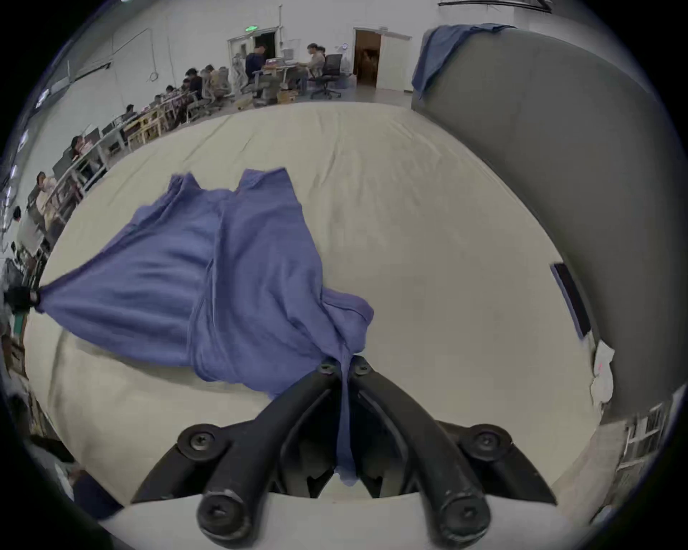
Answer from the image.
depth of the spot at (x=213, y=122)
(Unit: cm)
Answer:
It's roughly 66.0 centimeters from the lens.
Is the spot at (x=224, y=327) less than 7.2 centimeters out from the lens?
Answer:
No.
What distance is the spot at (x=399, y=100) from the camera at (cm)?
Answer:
It's about 350.9 centimeters away.
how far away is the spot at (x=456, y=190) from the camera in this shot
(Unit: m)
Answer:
Close to 0.357 meters.
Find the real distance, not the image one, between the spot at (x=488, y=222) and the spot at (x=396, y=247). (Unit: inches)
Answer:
Looks like 8.6 inches.
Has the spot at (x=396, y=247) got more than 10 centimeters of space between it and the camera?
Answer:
Yes.
